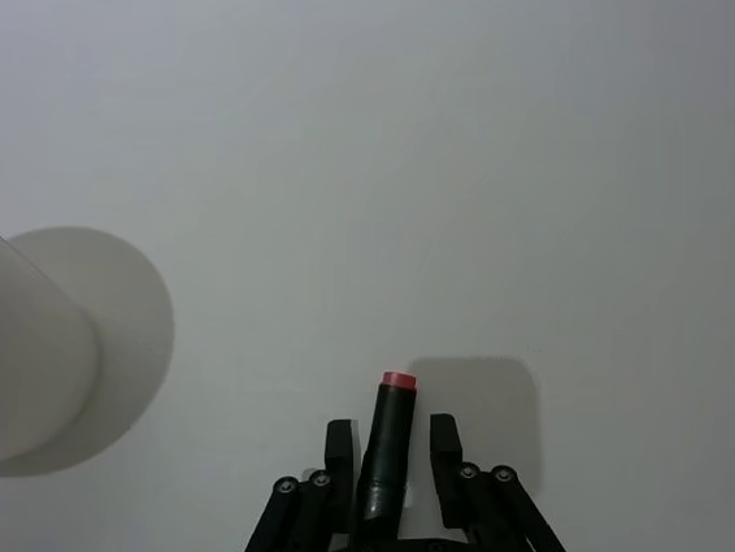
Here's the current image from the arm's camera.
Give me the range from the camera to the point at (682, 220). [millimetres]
233 millimetres
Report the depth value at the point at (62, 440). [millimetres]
191 millimetres
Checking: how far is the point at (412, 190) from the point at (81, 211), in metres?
0.145 metres
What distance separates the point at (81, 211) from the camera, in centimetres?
22.2 centimetres
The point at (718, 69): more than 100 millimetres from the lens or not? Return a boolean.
True
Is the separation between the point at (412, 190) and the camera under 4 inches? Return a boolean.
False
